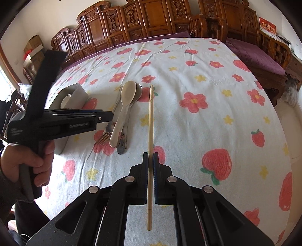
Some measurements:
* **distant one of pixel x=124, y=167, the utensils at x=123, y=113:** the utensils at x=123, y=113
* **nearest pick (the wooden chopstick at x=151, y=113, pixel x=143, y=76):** the wooden chopstick at x=151, y=113
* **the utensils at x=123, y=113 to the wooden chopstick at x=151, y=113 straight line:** 10.0cm
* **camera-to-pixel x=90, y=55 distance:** 109.8cm
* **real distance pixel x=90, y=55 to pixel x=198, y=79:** 144.2cm
